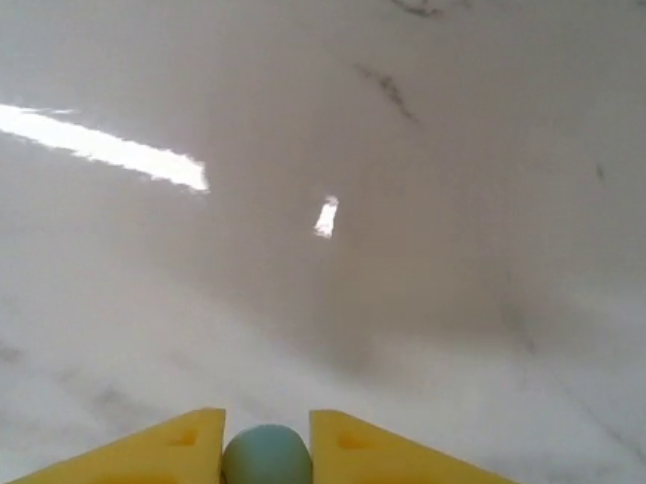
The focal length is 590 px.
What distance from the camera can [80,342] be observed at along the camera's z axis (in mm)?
114

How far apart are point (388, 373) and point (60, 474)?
0.203ft

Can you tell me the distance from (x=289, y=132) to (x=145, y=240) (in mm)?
33

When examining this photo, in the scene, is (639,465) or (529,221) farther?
(639,465)

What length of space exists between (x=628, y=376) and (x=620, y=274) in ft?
0.074

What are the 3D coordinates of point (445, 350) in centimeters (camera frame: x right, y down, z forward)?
(2.1, 1.9, 10.7)

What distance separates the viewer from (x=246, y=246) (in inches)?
3.85

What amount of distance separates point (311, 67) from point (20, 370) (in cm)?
9.1

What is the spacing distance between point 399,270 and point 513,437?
45 millimetres

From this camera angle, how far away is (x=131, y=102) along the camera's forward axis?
0.278 feet

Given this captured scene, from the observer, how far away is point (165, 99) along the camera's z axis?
0.276 feet

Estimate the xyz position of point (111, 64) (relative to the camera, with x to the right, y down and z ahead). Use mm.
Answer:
(-31, -26, 81)

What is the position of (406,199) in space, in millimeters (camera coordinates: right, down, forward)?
(13, -7, 91)

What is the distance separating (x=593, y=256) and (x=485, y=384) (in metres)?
0.031

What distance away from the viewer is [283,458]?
8.7 cm

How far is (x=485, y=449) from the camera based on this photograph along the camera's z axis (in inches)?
4.76

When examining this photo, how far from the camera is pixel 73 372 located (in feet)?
0.391

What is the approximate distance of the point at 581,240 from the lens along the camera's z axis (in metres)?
0.093

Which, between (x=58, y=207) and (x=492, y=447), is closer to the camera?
(x=58, y=207)

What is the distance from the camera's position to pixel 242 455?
87mm
